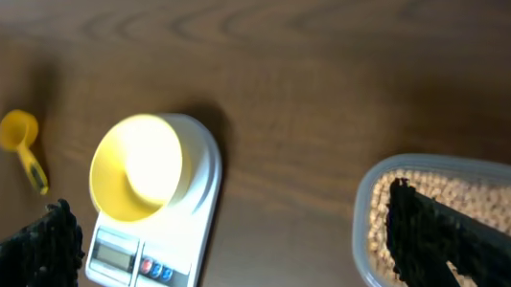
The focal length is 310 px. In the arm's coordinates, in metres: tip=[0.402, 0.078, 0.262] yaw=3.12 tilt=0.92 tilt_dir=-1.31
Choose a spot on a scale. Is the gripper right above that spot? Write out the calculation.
Scale: at (148, 252)
Going straight down, the gripper lands at: (312, 249)
Error right in the image: about -0.186 m
Error up in the image: about -0.003 m
Image right, in the arm's axes = (cos(yaw), sin(yaw)) = (cos(3.12), sin(3.12)) = (-1.000, 0.022)
Image up, in the arm's axes = (-sin(yaw), cos(yaw)) = (-0.022, -1.000)
Move = error right * image right + error up * image up = -0.186 * (-1.000, 0.022) + (-0.003) * (-0.022, -1.000) = (0.186, -0.001) m
Target = tip + move = (0.402, 0.078) + (0.186, -0.001) = (0.588, 0.077) m
Distance to move = sqrt(0.186^2 + (-0.001)^2) = 0.186 m
Lined up (within 0.02 m)? 0.186 >= 0.02, so no
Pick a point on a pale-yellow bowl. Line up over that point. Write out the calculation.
Pale-yellow bowl: at (137, 173)
Going straight down, the gripper lands at: (312, 249)
Error right in the image: about -0.195 m
Error up in the image: about 0.086 m
Image right, in the arm's axes = (cos(yaw), sin(yaw)) = (cos(3.12), sin(3.12)) = (-1.000, 0.022)
Image up, in the arm's axes = (-sin(yaw), cos(yaw)) = (-0.022, -1.000)
Move = error right * image right + error up * image up = -0.195 * (-1.000, 0.022) + 0.086 * (-0.022, -1.000) = (0.193, -0.090) m
Target = tip + move = (0.402, 0.078) + (0.193, -0.090) = (0.595, -0.012) m
Distance to move = sqrt(0.193^2 + (-0.090)^2) = 0.213 m
Lined up already (within 0.02 m)? 0.213 >= 0.02, so no
